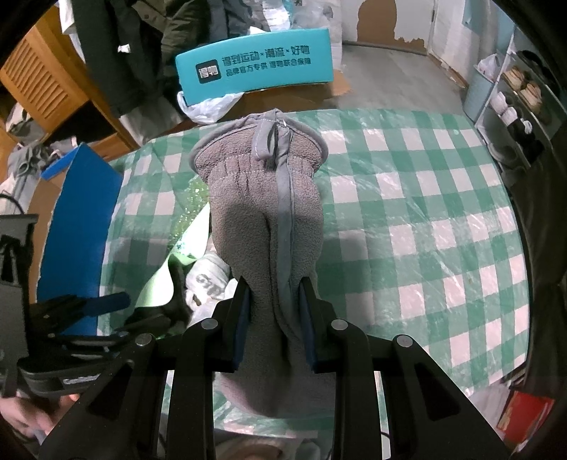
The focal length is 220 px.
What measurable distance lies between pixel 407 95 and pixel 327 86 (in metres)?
0.691

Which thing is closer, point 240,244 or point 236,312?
point 236,312

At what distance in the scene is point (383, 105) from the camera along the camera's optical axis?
0.771 metres

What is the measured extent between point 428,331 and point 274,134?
23.7cm

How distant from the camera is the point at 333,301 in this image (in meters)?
0.208

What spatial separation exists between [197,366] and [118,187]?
373 millimetres

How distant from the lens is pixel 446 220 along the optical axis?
0.208 meters

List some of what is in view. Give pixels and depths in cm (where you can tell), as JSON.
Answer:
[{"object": "blue board", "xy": [78, 226]}, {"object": "teal box", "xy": [255, 67], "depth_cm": 37.7}, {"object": "grey fleece glove", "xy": [266, 219], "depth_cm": 11.5}]

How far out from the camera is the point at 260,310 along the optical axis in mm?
107

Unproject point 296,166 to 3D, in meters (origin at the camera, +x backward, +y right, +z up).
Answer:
(-0.122, 0.013, 0.036)

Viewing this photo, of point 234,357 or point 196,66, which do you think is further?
point 196,66

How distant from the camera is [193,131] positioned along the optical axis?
301mm

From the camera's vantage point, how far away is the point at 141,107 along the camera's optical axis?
597 mm

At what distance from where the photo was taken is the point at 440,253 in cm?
19.9

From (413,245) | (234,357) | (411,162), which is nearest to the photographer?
(234,357)

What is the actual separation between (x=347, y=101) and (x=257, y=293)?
96.9cm

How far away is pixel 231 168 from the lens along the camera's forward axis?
0.412ft

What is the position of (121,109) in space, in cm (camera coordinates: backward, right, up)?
(-44.0, -43.8, 34.2)
